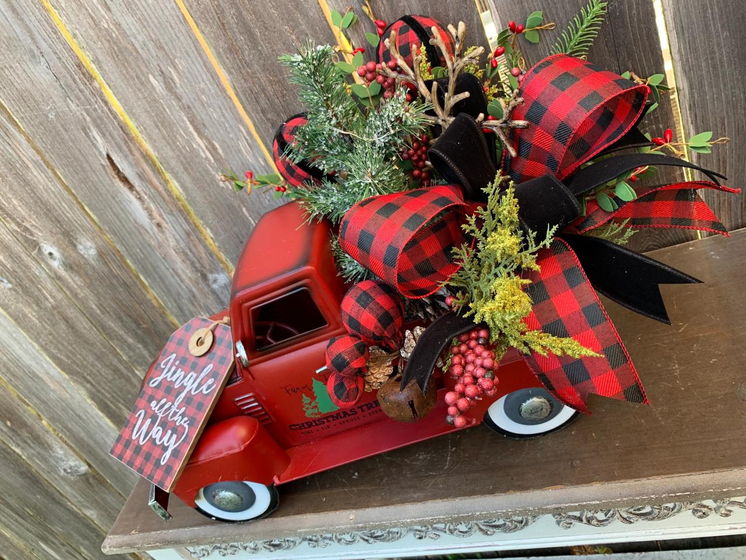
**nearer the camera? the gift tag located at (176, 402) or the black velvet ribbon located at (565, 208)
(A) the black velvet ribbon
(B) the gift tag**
A

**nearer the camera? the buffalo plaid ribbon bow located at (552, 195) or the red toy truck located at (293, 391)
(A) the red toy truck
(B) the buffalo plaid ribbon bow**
B

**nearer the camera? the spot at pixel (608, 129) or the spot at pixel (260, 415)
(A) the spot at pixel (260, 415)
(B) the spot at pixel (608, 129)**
B

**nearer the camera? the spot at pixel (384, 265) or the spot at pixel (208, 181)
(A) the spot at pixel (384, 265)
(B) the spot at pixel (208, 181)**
A

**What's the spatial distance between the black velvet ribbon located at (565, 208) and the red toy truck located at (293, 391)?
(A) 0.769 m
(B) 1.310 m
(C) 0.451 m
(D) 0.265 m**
D

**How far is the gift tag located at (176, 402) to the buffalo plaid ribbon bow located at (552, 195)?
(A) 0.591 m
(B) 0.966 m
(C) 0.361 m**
C

